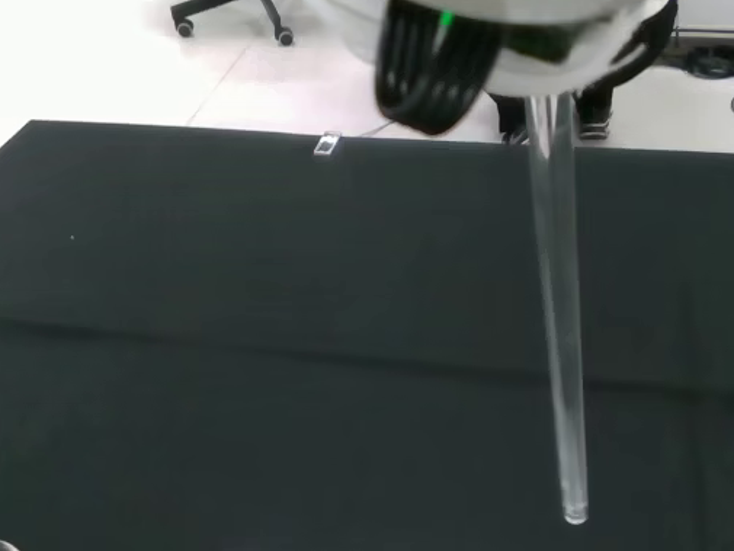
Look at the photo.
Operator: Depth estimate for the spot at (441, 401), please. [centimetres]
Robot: 62.3 centimeters.
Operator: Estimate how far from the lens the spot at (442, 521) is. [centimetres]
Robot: 54.0 centimeters.
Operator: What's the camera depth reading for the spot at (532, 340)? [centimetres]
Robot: 66.8 centimeters.
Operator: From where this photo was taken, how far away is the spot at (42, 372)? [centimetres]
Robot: 67.8 centimeters.
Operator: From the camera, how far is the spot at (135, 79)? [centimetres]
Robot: 269.3 centimeters.
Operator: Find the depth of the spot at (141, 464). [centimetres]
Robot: 59.5 centimeters.
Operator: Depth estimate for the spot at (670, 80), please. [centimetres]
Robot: 266.4 centimeters.
